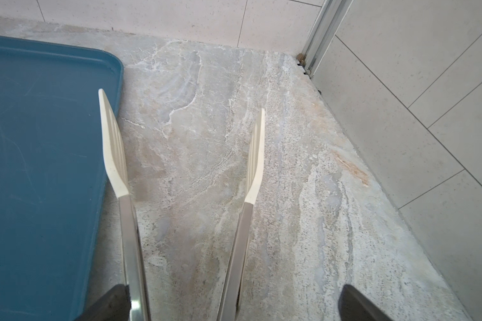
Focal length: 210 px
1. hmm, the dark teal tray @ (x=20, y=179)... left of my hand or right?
Left
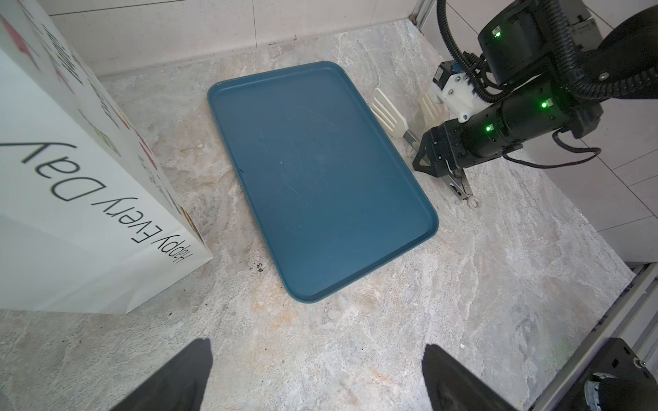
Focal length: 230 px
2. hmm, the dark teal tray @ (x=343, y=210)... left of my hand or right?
Right
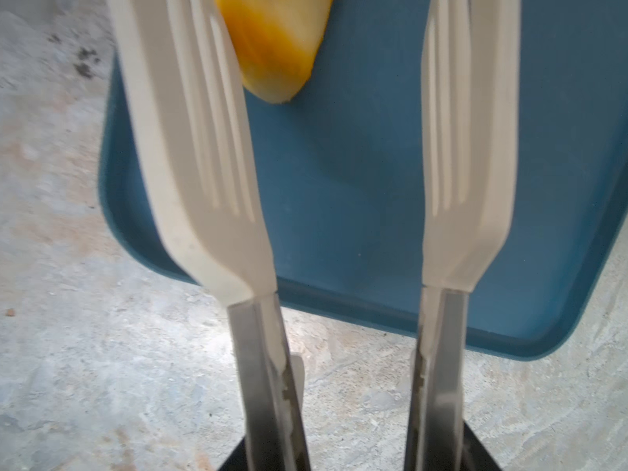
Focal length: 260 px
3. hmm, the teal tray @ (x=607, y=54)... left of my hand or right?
Right
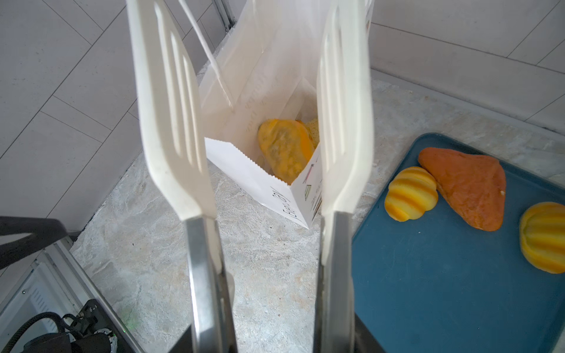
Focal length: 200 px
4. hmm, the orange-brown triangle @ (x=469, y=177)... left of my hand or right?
Right
